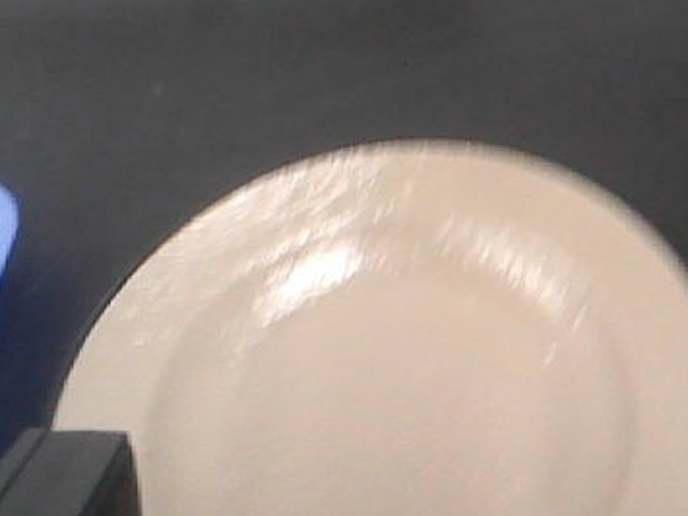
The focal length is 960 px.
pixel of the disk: (411, 334)
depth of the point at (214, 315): 37 centimetres.
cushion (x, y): No cushion visible.
